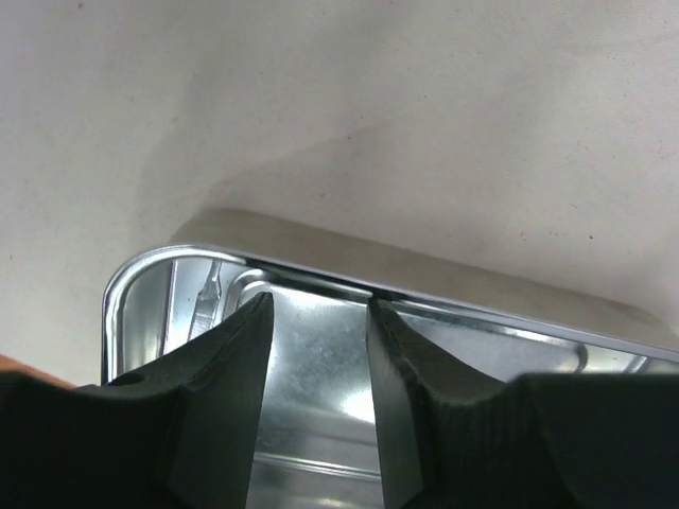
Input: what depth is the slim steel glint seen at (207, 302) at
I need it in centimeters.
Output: 17.5 cm
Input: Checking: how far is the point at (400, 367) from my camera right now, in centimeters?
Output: 8.3 cm
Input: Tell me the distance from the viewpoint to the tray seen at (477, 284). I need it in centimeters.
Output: 16.3 cm
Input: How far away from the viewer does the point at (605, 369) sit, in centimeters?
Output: 20.0 cm
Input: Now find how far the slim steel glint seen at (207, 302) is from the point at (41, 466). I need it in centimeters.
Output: 14.0 cm
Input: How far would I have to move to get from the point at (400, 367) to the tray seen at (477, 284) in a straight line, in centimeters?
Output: 9.2 cm
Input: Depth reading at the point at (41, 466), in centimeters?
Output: 3.7 cm
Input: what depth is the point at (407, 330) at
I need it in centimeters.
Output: 10.8 cm
